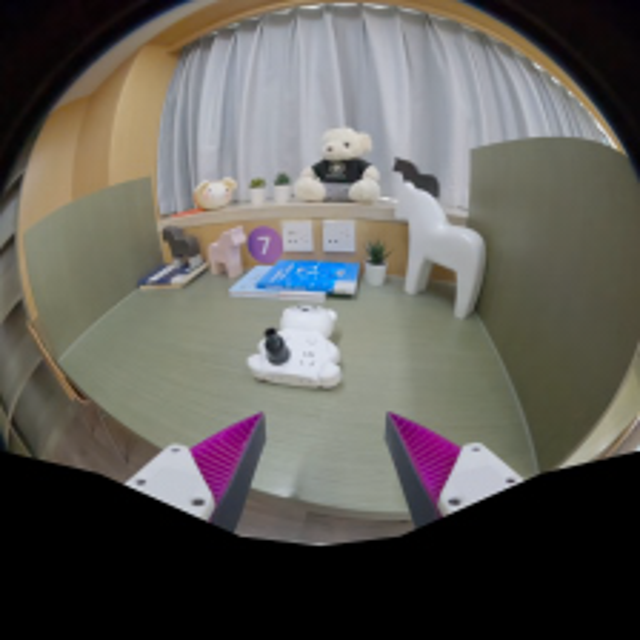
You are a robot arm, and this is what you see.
Guess how far pixel (x=464, y=315) is from the lens.
18.7 in

Guess how far pixel (x=427, y=264) is from the lens.
20.8 in

Guess how far pixel (x=232, y=275) is from the lens.
27.5 in

Guess how far pixel (x=172, y=307) is from the lens.
22.1 in

Guess how far pixel (x=370, y=398) is from the lens.
12.6 in

